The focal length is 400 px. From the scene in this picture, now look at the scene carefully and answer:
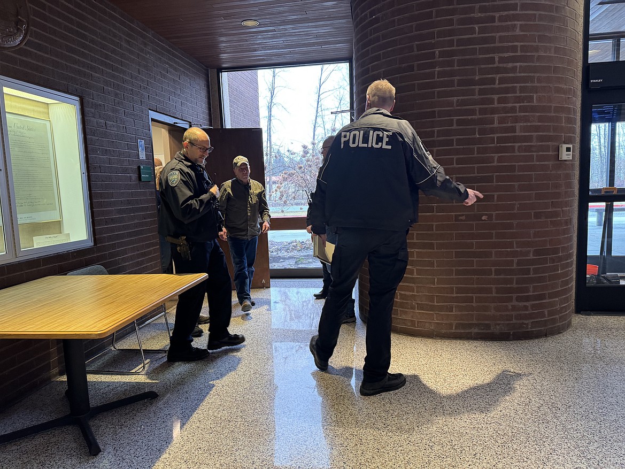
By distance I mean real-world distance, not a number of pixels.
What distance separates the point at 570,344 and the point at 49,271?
4.05 m

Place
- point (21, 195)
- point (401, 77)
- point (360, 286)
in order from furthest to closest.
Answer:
point (360, 286) → point (401, 77) → point (21, 195)

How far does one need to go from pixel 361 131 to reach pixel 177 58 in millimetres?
3599

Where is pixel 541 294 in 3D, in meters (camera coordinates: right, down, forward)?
(1.91, 0.50, 3.38)

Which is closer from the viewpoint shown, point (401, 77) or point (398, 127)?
point (398, 127)

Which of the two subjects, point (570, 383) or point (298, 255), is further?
point (298, 255)

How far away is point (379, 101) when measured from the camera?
8.43 feet

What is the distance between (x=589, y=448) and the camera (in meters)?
1.97

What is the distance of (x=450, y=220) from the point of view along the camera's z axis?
3321 mm

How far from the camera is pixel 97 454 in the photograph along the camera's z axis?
6.73 feet

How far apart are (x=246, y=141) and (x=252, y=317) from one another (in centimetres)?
232

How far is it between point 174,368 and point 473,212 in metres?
2.64

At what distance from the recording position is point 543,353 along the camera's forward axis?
3.08 m

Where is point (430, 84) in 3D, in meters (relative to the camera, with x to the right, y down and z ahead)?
(0.95, -1.21, 3.26)

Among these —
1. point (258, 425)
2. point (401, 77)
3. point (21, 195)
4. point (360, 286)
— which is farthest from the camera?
point (360, 286)

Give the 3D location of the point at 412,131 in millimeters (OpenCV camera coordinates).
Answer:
(609, -625, 2465)

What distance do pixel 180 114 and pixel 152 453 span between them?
13.3 ft

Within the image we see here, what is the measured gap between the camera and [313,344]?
292 cm

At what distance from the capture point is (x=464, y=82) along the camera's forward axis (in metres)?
3.20

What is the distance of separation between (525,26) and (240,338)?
336 cm

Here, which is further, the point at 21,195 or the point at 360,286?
the point at 360,286

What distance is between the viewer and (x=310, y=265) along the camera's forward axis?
595cm

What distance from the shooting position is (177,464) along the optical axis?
196cm
